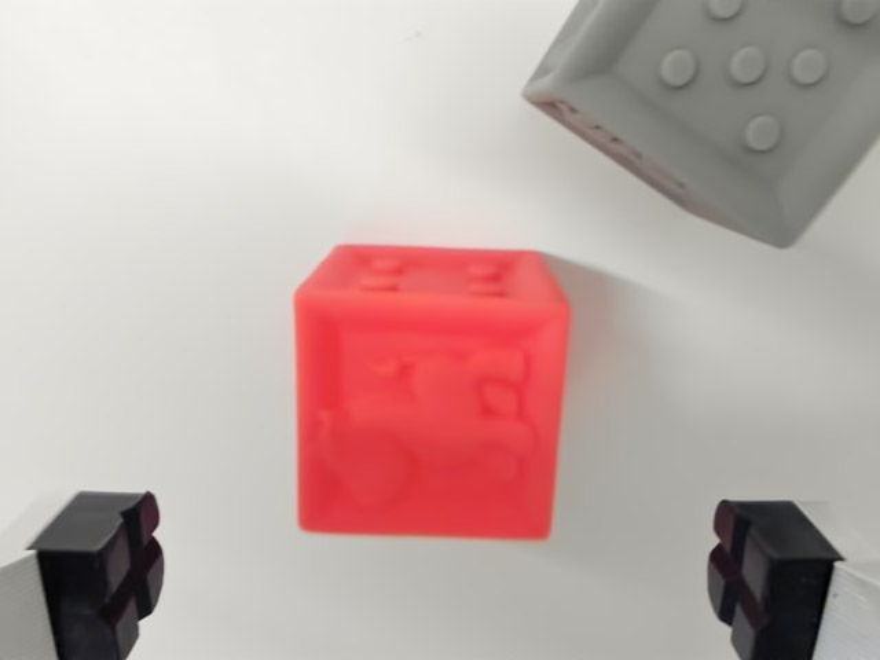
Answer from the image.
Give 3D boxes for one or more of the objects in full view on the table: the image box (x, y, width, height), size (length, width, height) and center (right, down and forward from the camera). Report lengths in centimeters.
- red rubber block: [294, 246, 275, 293]; [5.4, 5.3, 5.3]; [-0.2, 1.0, 16.6] cm

